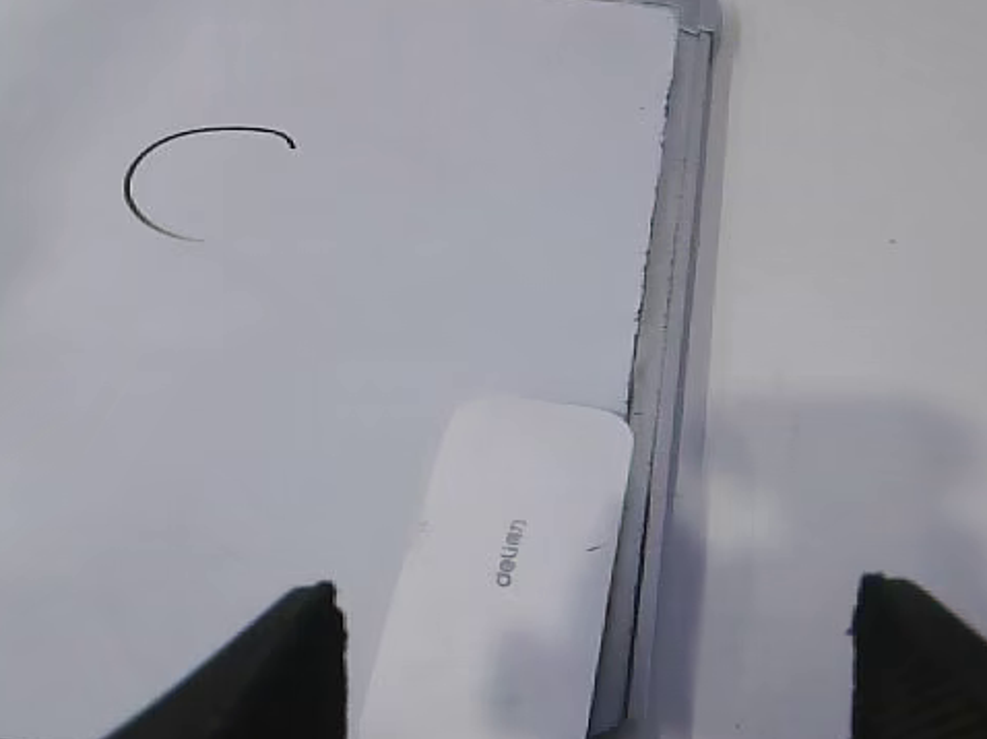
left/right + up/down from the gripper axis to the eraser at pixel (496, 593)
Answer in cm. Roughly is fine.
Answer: 3 centimetres to the left, 9 centimetres down
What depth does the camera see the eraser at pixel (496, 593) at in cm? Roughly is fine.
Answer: 29 centimetres
